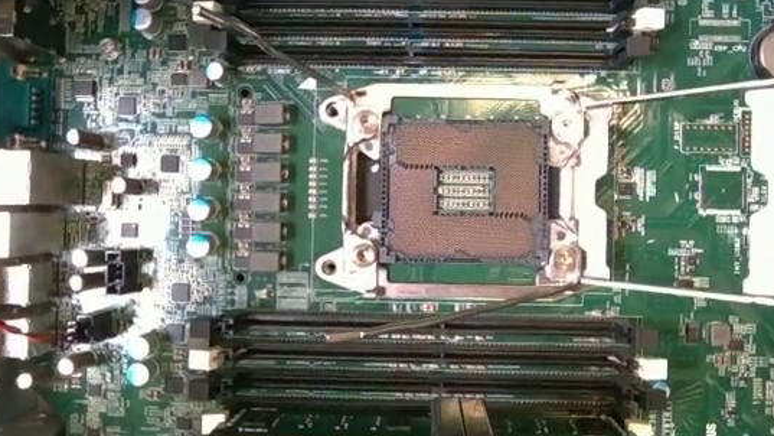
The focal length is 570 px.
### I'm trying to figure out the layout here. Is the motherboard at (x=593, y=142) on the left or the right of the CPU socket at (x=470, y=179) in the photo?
right

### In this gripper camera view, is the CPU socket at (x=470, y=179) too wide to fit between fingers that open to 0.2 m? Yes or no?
No.

